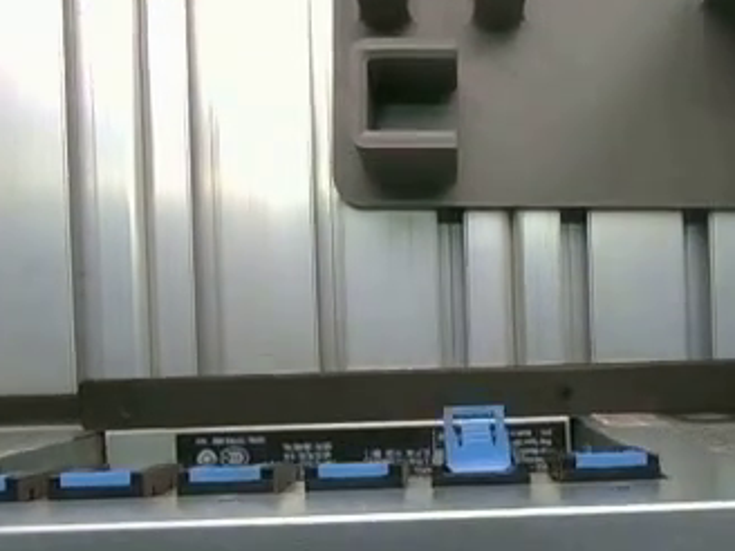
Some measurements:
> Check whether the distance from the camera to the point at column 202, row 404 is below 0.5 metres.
yes
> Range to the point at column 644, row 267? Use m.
0.280
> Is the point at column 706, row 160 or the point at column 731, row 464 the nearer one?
point at column 731, row 464
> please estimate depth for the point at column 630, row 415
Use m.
0.256
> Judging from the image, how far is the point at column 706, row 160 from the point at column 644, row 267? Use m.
0.039
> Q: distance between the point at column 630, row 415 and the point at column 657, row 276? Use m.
0.050
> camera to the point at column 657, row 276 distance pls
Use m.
0.280
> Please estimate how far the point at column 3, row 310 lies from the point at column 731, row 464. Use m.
0.236
